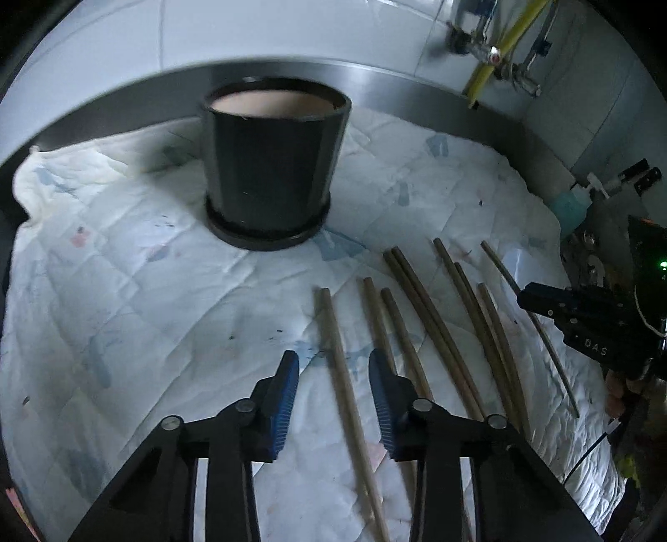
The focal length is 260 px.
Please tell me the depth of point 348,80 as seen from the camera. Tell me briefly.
Point 348,80 has a depth from the camera of 234 millimetres.
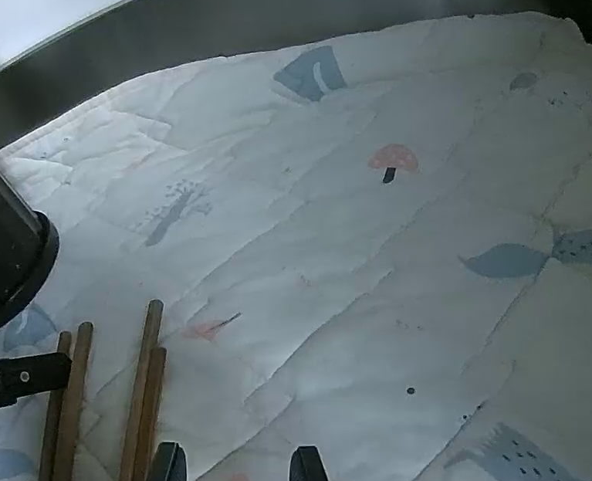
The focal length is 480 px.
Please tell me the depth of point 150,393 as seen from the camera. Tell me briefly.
Point 150,393 has a depth from the camera of 199 millimetres.
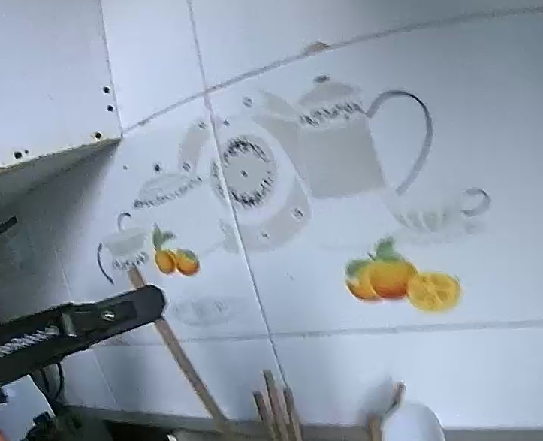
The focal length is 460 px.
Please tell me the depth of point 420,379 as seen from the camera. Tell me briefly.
Point 420,379 has a depth from the camera of 386 millimetres.
